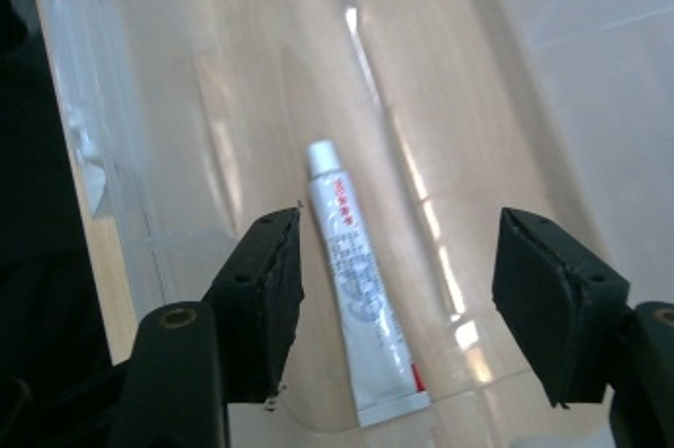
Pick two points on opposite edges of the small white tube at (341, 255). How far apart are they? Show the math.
Actual span ≈ 13.7 cm
Opposite edges: (307, 151), (395, 415)
Apparent span = √((395 - 307)² + (415 - 151)²) = 278 px
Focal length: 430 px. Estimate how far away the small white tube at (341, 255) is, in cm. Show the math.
Distance = focal length × actual span / apparent span = 430 × 13.7 / 278 = 21.2 cm
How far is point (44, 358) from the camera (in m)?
0.20
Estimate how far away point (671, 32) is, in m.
0.24
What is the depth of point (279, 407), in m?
0.20
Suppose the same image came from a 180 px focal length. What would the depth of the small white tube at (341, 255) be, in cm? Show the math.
Distance = focal length × actual span / apparent span = 180 × 13.7 / 278 = 8.9 cm
